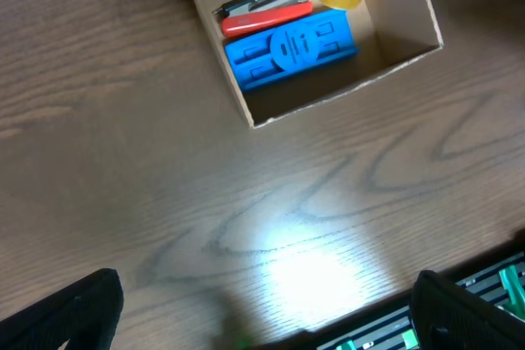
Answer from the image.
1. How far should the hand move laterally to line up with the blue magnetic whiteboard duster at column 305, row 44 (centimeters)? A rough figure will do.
Right 5 centimeters.
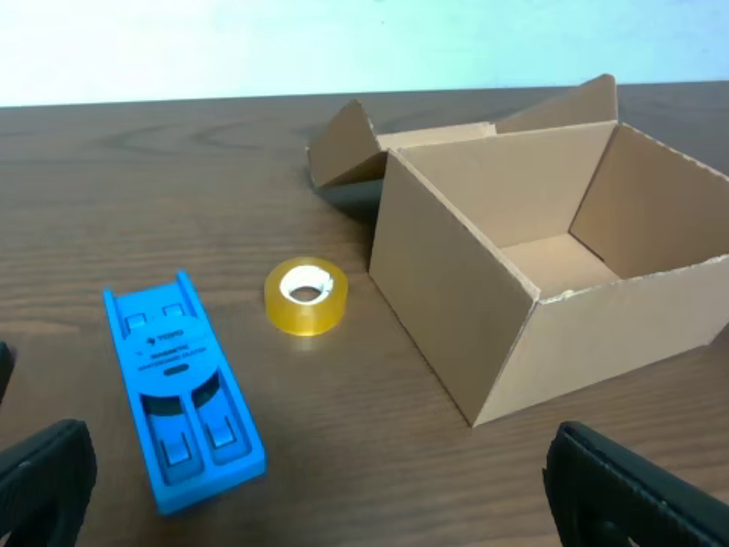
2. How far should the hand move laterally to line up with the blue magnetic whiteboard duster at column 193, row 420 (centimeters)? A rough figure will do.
Left 6 centimeters.
